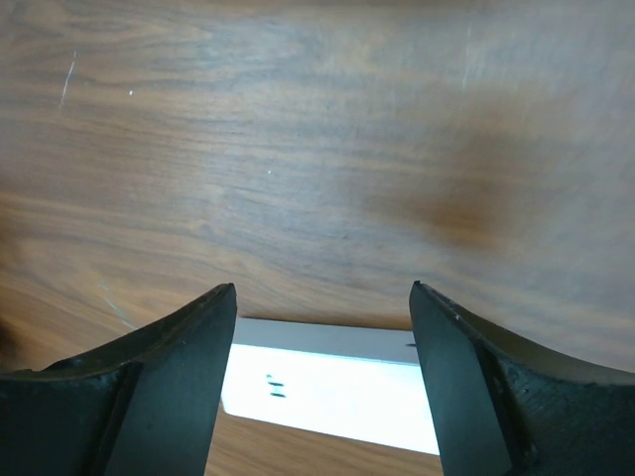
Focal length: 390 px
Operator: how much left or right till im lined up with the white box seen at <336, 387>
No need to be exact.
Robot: 8 mm to the right
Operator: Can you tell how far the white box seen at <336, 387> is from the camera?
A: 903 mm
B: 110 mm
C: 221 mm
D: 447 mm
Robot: C
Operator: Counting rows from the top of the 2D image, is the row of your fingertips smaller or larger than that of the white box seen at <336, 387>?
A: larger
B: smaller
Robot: B
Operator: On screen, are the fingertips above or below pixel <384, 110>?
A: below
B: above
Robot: A
